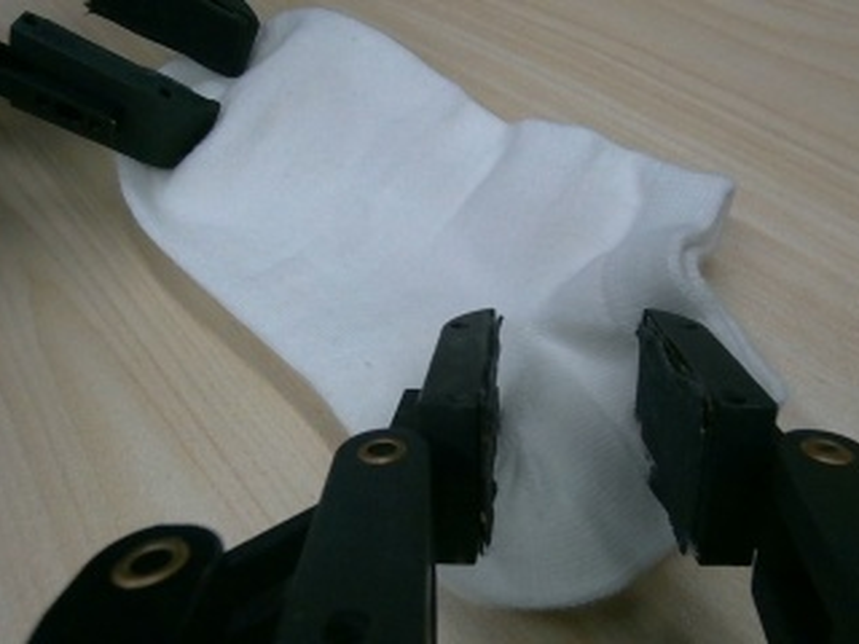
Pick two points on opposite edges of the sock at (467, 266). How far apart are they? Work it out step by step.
Actual size ≈ 7.4 cm
Opposite edges: (320, 391), (611, 145)
Apparent size = √((611 - 320)² + (391 - 145)²) = 381 px
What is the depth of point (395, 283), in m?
0.119
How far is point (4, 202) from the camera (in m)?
0.169
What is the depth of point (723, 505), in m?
0.070
